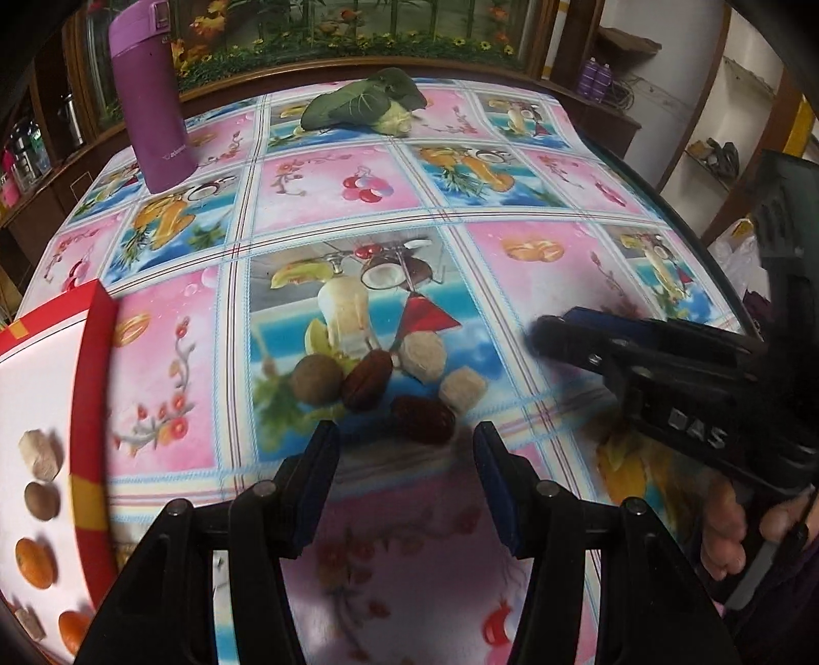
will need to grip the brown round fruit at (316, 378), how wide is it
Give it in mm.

Around 22 millimetres, I'd say.

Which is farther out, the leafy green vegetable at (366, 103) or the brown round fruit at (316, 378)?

The leafy green vegetable is further away.

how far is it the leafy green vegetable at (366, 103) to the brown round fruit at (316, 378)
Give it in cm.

About 29.6 centimetres.

